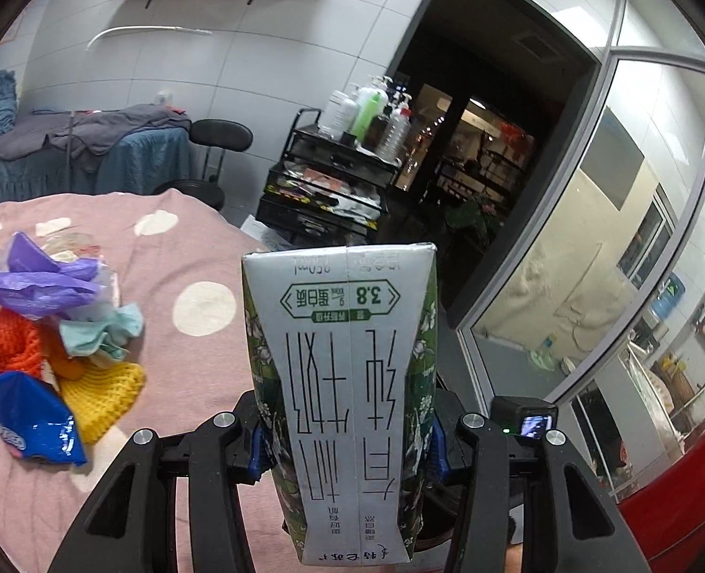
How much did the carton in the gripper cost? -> Can't tell from the photo.
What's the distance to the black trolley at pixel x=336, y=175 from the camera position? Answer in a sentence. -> Its depth is about 0.791 metres.
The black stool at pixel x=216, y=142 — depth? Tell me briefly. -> Somewhere near 1.057 metres.
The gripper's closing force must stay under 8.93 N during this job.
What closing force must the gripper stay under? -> 8.93 N
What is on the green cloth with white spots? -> The cloth with white spots is pink, not green, and a pile of colourful items lies on it.
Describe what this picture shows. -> A black gripper holds a printed carton in front of a pink cloth with white spots, with a pile of colourful items to the left and a black trolley of bottles behind.
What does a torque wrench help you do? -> It helps you tighten a bolt or nut to a set torque.
